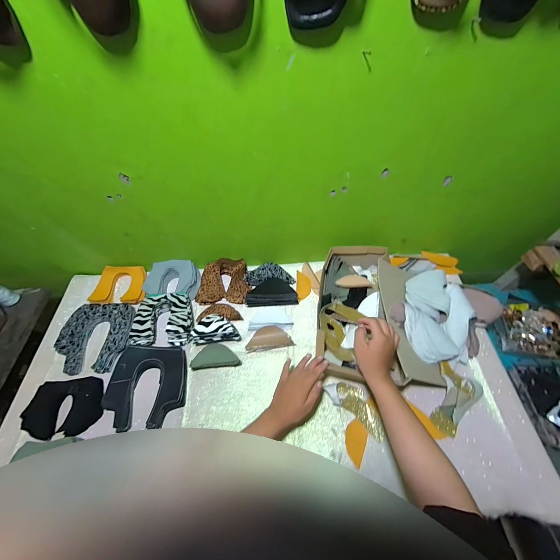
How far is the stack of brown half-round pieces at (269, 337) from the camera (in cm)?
66.9
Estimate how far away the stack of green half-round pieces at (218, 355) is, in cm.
64.0
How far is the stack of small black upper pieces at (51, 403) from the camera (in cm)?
60.2
